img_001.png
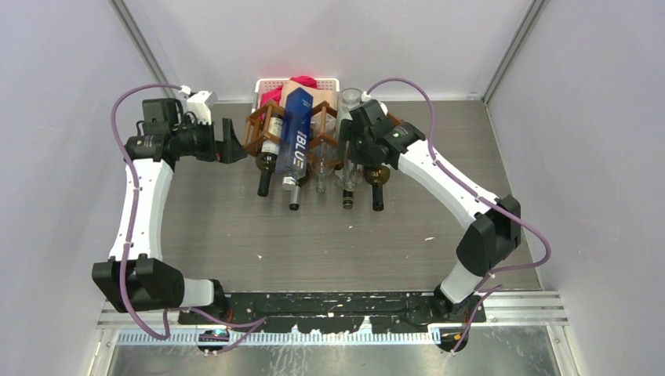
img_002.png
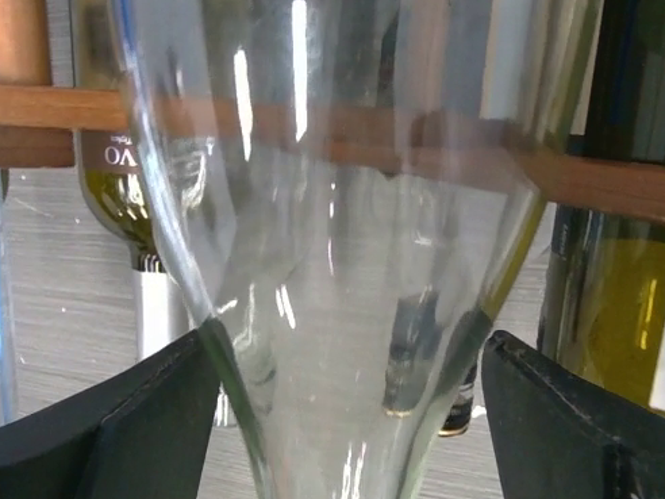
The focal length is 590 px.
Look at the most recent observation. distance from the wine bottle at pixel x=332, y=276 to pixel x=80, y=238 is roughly 358 millimetres
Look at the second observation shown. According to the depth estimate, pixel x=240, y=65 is 120 millimetres from the camera.
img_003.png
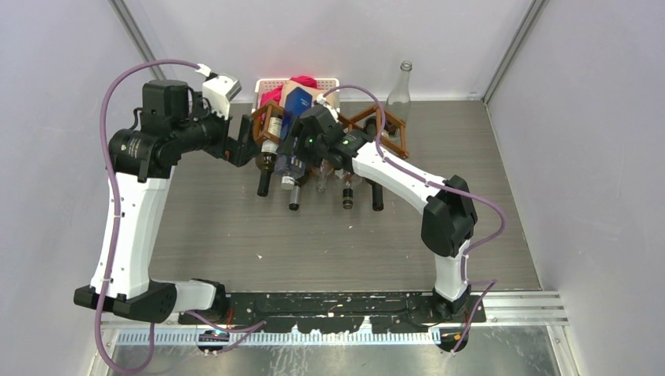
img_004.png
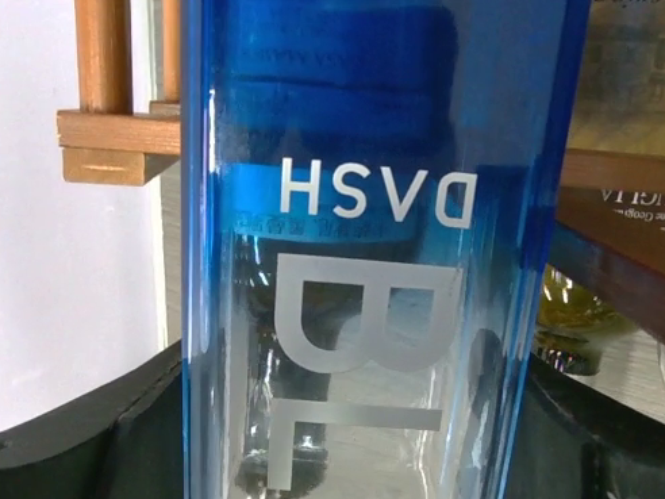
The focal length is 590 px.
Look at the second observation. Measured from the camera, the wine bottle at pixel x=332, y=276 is 126 millimetres away.
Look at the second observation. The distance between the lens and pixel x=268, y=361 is 131 millimetres.
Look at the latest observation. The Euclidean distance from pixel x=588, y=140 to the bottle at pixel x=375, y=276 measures 117 millimetres.
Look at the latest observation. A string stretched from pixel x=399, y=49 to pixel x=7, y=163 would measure 565 millimetres.
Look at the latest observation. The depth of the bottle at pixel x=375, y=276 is 88 millimetres.
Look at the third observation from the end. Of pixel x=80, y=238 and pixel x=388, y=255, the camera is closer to pixel x=388, y=255.
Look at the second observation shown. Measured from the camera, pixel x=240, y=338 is 132 millimetres away.
